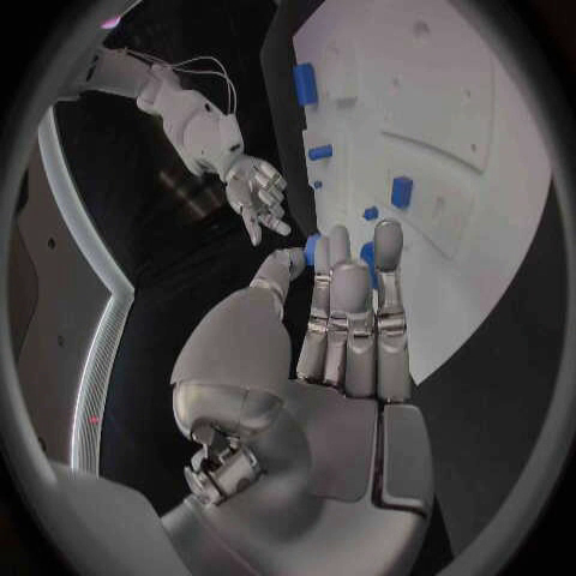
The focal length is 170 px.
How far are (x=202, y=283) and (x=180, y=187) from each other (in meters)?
0.64

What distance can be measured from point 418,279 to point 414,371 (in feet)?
0.38

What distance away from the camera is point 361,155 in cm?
16.6

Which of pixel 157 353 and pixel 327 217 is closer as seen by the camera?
pixel 327 217

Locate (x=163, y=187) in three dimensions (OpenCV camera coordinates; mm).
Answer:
(-976, -625, 935)

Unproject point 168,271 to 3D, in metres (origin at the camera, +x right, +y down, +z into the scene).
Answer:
(-1.189, -0.132, 1.325)

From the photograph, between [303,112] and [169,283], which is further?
[169,283]

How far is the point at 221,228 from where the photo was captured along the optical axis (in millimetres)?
1329

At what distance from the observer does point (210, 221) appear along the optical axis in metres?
1.25

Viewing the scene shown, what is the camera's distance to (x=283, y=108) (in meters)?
0.35

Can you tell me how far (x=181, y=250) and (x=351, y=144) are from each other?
5.184ft

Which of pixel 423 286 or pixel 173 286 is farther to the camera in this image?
pixel 173 286

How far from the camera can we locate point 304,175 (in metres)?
0.41

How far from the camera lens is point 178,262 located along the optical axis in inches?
53.45

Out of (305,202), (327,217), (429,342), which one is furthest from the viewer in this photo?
(305,202)

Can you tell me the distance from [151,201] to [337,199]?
1448 mm

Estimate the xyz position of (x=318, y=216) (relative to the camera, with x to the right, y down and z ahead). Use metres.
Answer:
(0.073, -0.148, 0.397)

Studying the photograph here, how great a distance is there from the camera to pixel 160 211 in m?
1.03

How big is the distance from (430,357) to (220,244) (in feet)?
4.88

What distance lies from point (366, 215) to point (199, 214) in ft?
4.52

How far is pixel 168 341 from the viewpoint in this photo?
91.7 cm

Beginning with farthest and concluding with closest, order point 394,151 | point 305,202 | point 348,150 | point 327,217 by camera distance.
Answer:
point 305,202 > point 327,217 > point 348,150 > point 394,151

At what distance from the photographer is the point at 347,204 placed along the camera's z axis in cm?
24.3
